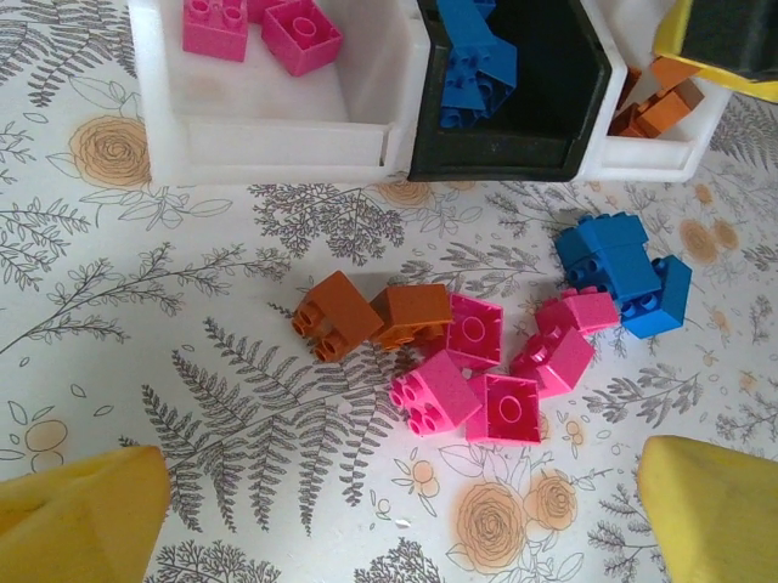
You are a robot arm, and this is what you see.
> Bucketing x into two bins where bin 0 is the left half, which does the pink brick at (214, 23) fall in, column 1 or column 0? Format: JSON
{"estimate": "column 0"}
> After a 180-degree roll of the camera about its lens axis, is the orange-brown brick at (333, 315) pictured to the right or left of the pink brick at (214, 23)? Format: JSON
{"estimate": "left"}
